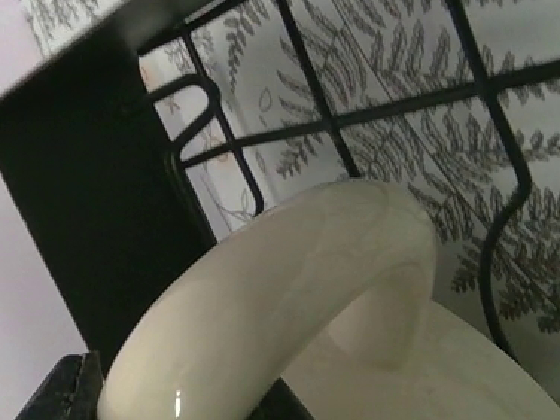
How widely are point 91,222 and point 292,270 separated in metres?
0.105

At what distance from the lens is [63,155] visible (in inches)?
6.41

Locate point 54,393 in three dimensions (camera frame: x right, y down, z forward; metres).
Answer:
(-0.027, 0.022, 0.076)

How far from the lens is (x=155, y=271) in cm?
18.2

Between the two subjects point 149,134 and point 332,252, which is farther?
point 149,134

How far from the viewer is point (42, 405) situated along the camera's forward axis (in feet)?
0.238

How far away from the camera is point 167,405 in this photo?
0.071 m

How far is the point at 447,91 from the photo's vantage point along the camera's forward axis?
0.143m

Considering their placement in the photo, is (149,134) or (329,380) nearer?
(329,380)

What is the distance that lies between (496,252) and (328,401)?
0.066 m

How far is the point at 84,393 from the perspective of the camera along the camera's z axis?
78 millimetres

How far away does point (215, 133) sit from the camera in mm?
196

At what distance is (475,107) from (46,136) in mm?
101

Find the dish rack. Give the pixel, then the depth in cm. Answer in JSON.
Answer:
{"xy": [91, 175], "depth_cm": 16.9}

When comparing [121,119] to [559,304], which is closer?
[559,304]

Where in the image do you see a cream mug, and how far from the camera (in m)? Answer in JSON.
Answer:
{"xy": [368, 398], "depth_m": 0.114}

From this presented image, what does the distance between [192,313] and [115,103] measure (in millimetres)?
114

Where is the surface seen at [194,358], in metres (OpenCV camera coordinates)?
(-0.010, 0.016, 0.072)

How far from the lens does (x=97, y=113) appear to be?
6.68 inches
